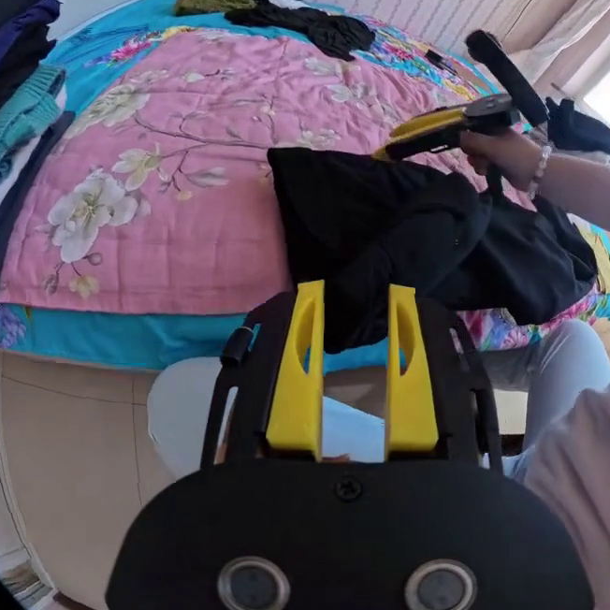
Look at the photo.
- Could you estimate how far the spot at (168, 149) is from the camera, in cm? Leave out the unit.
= 32
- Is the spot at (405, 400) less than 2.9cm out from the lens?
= no
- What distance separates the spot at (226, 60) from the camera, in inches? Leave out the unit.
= 18
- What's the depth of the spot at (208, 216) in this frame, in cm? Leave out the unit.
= 31
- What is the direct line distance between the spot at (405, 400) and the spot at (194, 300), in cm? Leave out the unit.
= 27
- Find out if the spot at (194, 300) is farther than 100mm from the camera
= yes
